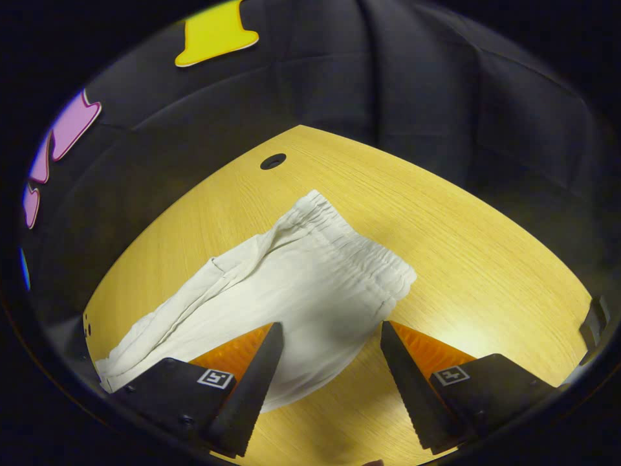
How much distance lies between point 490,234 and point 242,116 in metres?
0.496

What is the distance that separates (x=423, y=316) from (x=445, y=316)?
0.019 m

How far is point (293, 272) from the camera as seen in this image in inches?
7.67

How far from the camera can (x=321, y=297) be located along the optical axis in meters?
0.171

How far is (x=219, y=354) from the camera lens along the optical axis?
0.090m

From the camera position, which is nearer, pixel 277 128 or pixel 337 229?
pixel 337 229

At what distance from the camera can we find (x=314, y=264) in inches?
7.63

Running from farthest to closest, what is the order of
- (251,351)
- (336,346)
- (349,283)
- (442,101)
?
1. (442,101)
2. (349,283)
3. (336,346)
4. (251,351)

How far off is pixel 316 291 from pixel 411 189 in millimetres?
168

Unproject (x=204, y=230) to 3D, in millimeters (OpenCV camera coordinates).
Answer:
(-172, -6, 304)

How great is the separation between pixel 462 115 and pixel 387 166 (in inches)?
13.04

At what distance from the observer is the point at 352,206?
0.759 ft

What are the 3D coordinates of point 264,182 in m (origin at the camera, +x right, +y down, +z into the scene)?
(-0.078, -0.096, 0.332)

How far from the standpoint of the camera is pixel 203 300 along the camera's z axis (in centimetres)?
20.1

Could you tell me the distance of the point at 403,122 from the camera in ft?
1.324

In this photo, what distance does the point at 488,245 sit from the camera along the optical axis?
0.143 meters

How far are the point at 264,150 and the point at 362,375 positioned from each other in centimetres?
47.1

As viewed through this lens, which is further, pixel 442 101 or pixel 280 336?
pixel 442 101

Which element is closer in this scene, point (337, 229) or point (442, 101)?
point (337, 229)

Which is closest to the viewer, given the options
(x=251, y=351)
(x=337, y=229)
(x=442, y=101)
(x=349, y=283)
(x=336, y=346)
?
(x=251, y=351)

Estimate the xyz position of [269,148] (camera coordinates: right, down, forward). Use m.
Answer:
(-0.094, -0.213, 0.422)

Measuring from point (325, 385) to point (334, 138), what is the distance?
16.62 inches

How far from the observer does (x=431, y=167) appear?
467 mm
